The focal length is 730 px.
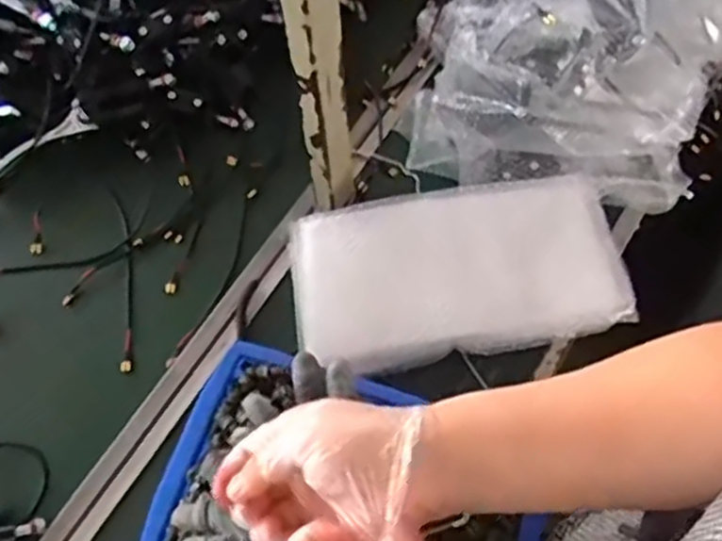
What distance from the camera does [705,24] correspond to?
0.77 metres

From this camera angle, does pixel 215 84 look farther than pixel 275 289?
Yes

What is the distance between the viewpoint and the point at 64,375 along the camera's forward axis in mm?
738

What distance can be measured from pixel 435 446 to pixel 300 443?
6.9 centimetres

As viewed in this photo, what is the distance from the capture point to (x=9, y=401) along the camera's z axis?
0.73 m

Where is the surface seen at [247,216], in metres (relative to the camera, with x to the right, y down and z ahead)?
(-0.126, -0.060, 0.810)

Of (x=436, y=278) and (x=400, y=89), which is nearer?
(x=436, y=278)

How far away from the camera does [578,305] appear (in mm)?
696

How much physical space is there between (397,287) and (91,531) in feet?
1.19

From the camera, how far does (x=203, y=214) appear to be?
0.81 metres

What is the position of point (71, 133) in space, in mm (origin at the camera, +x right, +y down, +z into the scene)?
(-321, -152, 810)

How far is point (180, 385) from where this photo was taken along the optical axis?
727 mm

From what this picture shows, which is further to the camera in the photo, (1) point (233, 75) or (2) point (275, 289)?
(1) point (233, 75)

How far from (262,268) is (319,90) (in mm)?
228

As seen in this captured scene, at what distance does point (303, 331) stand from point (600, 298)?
284 millimetres

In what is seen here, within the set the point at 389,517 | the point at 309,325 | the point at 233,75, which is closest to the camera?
the point at 389,517

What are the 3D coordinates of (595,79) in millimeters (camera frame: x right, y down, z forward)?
(242, -197, 756)

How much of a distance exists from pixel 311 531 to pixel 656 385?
18.8cm

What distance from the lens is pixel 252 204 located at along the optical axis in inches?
32.12

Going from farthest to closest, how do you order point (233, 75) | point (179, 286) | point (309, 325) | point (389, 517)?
point (233, 75) > point (179, 286) > point (309, 325) > point (389, 517)

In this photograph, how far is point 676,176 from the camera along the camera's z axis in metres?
0.77

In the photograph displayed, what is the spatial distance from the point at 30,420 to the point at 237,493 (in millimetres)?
420

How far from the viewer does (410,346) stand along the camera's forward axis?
709 millimetres
